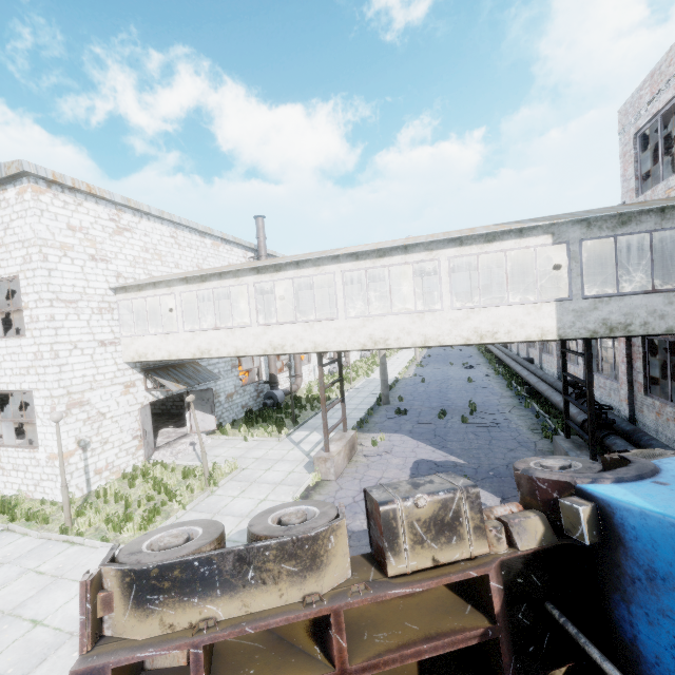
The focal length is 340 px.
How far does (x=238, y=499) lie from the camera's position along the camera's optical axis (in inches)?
427

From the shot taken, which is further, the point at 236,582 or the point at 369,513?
the point at 369,513

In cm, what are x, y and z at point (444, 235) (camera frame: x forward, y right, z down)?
(1002, 318, -302)

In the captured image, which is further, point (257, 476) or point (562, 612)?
point (257, 476)

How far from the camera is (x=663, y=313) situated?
820 cm

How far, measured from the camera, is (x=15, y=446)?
12.3 metres

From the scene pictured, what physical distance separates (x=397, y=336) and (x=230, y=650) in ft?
25.8

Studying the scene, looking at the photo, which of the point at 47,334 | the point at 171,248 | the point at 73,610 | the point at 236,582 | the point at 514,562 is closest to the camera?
the point at 236,582

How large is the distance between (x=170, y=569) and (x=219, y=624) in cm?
80

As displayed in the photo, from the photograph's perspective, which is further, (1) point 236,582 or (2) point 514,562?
(2) point 514,562

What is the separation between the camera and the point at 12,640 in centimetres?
625

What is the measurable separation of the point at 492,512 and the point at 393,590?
1.92 meters

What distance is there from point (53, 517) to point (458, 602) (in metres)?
12.4

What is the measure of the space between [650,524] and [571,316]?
6436 millimetres

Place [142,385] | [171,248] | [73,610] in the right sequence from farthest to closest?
[171,248] → [142,385] → [73,610]

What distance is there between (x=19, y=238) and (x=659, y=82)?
2102cm

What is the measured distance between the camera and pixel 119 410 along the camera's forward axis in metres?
13.6

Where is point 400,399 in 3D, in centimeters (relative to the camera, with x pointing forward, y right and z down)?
(2186, 406, 400)

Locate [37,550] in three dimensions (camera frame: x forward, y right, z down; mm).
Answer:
(8992, -7995, 5662)

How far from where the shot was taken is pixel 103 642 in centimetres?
355

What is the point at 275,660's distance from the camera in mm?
3865

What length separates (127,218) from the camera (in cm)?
1441

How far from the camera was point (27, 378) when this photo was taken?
11.8 m
